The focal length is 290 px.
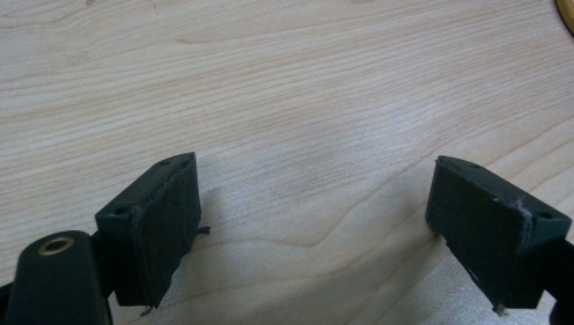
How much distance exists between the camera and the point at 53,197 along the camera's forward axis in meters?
0.129

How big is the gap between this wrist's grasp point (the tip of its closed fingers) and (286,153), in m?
0.032

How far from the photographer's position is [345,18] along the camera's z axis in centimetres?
17.2

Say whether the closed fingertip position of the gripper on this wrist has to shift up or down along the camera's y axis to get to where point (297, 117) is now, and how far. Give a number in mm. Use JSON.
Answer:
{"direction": "up", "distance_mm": 30}

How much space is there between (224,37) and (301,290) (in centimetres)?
13.7

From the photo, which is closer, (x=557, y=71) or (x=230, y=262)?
(x=230, y=262)

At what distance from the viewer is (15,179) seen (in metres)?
0.130

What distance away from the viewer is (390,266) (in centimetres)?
12.7

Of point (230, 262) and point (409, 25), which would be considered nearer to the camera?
point (230, 262)

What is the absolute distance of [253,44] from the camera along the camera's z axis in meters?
0.163

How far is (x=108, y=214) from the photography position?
2.59 inches

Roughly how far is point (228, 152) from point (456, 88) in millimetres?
126

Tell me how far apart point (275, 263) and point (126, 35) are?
14.6cm

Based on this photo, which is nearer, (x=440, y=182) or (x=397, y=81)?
(x=440, y=182)

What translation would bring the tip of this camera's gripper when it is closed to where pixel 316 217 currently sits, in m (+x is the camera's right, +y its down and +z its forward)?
(0.003, 0.017, 0.018)

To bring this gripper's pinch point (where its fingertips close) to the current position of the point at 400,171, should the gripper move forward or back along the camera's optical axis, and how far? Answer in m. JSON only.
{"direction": "forward", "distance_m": 0.027}

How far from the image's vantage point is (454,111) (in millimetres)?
152

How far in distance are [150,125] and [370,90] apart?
11.3 centimetres

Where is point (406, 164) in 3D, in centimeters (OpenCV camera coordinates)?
(5.8, 0.1, 14.2)

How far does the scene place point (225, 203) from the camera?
0.434 ft

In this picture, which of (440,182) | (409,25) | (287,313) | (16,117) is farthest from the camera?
(409,25)

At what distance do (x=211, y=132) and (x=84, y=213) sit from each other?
2.59 inches

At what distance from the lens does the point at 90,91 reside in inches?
5.84

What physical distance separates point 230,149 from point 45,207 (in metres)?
0.084

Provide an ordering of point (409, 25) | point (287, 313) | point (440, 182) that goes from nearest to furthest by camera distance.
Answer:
1. point (440, 182)
2. point (287, 313)
3. point (409, 25)

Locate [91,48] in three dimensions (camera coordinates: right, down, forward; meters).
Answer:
(-0.106, -0.062, 0.158)

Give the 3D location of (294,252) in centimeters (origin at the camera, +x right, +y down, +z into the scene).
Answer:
(0.3, 3.9, 12.6)
